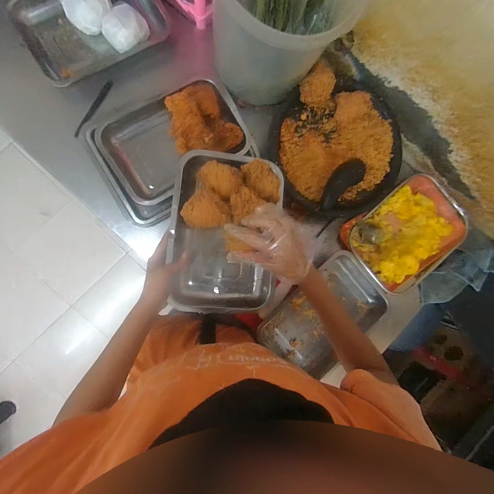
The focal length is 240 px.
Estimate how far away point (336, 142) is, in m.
0.562
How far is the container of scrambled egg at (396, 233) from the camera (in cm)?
64.4
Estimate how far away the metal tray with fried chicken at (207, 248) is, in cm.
46.8
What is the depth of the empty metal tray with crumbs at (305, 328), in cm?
60.9
